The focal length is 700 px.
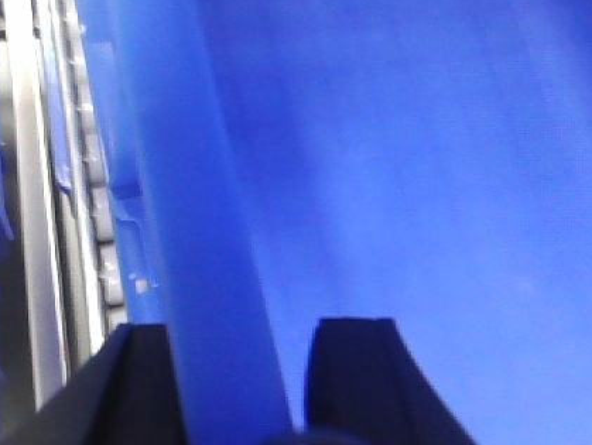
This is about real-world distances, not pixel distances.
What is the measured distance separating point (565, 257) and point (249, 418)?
0.244 metres

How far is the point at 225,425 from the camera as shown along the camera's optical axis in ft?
0.292

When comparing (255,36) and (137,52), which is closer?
(137,52)

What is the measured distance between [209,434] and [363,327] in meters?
0.028

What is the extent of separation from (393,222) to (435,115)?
2.11 inches

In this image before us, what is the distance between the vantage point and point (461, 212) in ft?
0.977

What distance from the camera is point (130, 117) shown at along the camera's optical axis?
11.5 centimetres

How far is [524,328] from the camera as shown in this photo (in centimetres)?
29.2

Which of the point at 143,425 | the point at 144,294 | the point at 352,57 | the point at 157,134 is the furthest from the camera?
the point at 352,57

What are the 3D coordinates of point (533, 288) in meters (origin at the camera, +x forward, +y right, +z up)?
(0.297, 0.096, -0.026)

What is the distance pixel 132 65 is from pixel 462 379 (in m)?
0.207

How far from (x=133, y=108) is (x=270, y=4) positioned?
205 millimetres

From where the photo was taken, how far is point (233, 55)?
11.66 inches

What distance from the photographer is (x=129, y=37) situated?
121 millimetres

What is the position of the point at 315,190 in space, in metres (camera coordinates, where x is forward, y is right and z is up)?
(0.288, 0.008, 0.013)

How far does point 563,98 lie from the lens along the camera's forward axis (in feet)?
1.052

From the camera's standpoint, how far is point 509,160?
30.9cm

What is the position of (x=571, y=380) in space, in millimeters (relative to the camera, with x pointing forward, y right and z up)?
(292, 108, -62)

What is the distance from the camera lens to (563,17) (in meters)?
0.330

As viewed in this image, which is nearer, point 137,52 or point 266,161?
point 137,52

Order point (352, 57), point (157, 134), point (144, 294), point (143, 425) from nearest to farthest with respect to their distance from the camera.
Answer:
1. point (143, 425)
2. point (157, 134)
3. point (144, 294)
4. point (352, 57)

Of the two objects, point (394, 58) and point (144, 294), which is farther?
point (394, 58)

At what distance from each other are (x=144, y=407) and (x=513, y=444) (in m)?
0.225
